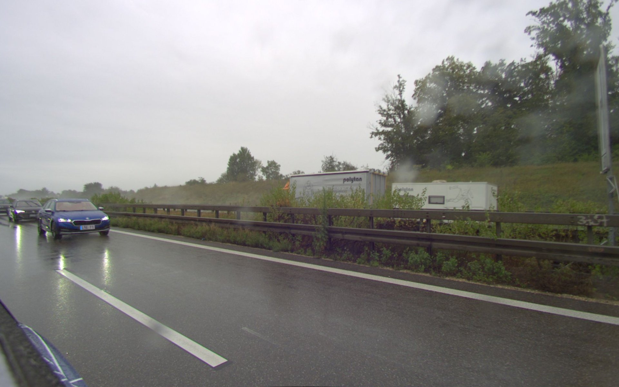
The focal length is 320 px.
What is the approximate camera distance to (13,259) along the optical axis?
8.02 meters

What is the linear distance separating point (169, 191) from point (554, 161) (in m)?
75.2

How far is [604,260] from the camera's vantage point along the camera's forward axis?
4.77 m

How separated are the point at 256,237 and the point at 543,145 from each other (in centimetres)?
4463

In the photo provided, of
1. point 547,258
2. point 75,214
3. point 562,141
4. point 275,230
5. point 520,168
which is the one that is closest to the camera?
point 547,258

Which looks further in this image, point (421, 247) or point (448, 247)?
point (421, 247)

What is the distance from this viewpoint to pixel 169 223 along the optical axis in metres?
13.4

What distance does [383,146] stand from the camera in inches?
2120

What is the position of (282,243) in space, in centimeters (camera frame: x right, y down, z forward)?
(-62, 138, 895)

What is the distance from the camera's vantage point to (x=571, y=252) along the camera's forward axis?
5.00 m

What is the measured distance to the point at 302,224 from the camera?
31.0ft

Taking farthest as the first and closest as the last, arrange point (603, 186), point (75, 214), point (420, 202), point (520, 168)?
point (520, 168)
point (603, 186)
point (75, 214)
point (420, 202)

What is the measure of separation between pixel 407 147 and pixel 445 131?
22.7ft

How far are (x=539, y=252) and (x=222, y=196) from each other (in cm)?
5607

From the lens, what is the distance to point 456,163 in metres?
38.7

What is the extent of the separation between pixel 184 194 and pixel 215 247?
2467 inches

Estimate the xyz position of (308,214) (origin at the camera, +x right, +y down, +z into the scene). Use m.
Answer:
(0.10, 0.59, 8.96)

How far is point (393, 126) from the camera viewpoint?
49937 millimetres

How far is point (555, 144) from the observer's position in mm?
37962

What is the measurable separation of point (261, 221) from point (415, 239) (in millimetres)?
5929

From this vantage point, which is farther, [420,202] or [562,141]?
[562,141]

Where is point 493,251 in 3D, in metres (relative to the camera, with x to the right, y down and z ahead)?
(3.34, 1.02, 5.71)
